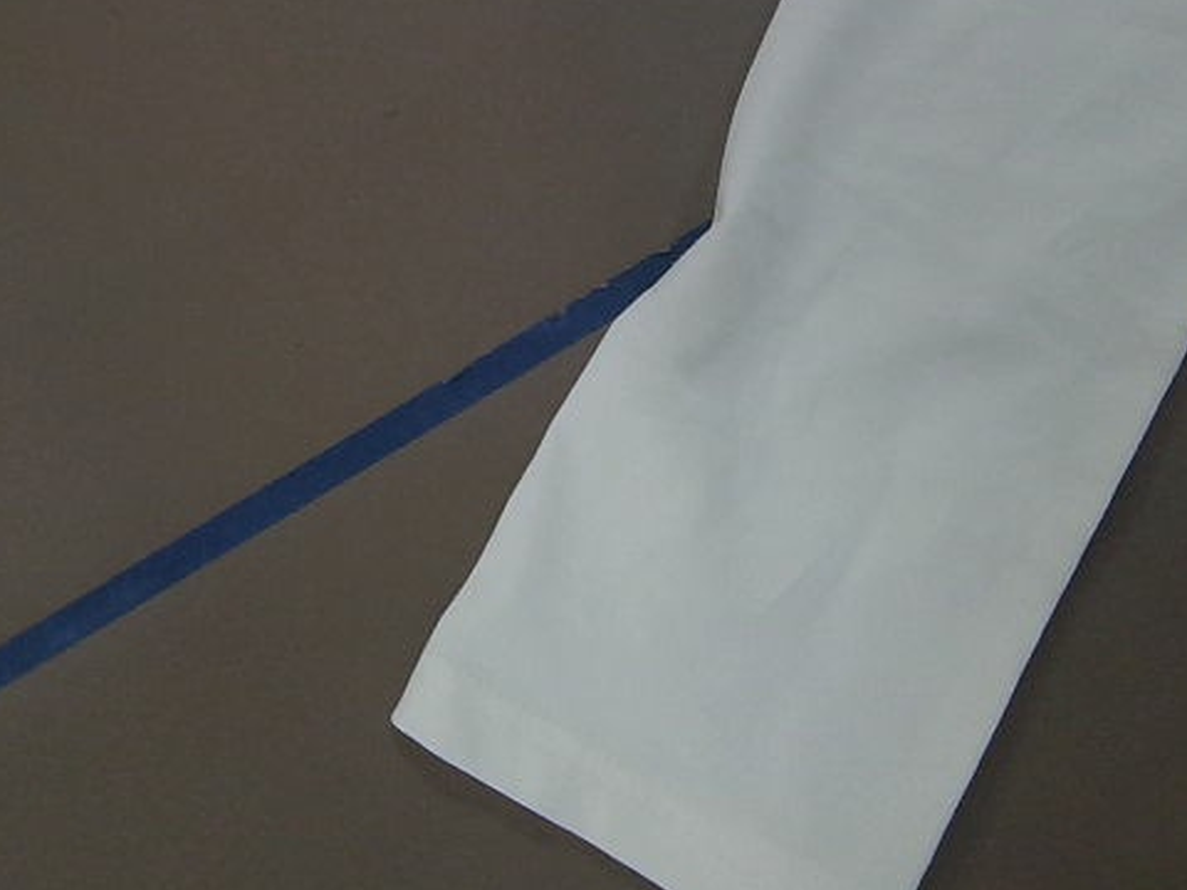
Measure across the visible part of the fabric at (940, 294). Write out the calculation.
Actual size ≈ 11.6 cm
Opposite edges: (722, 183), (1156, 404)
Apparent size = √((1156 − 722)² + (404 − 183)²) = 487 px
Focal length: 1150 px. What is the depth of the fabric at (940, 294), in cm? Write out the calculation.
Depth = focal length × actual size ÷ apparent size = 1150 × 11.6 ÷ 487 = 27.4 cm
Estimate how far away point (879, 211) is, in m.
0.292
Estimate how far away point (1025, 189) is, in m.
0.289
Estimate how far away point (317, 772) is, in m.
0.271
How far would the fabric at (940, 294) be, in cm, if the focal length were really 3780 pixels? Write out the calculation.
Depth = focal length × actual size ÷ apparent size = 3780 × 11.6 ÷ 487 = 90.0 cm
